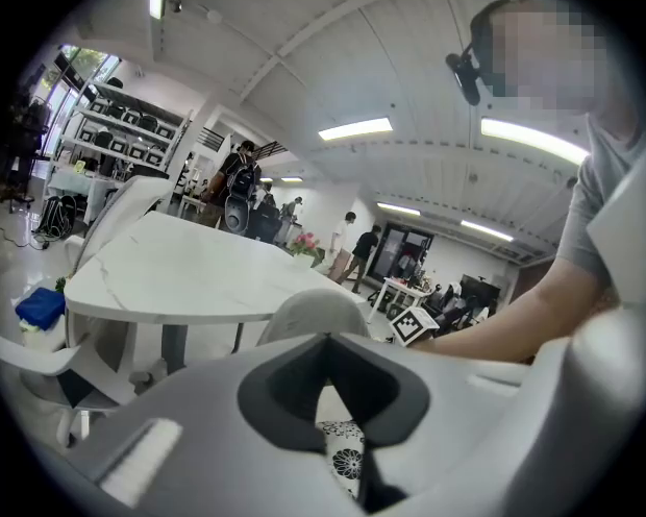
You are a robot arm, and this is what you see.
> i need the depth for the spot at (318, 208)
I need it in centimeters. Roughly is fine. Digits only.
463
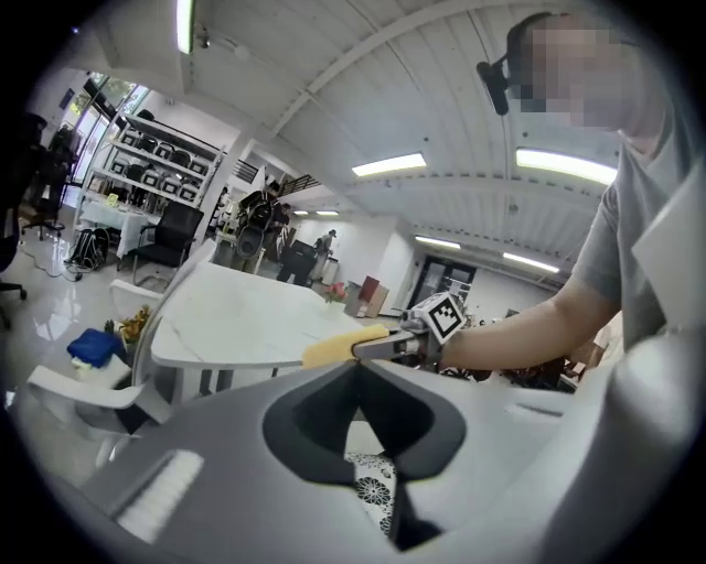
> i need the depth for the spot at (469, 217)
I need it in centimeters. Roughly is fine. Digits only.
288
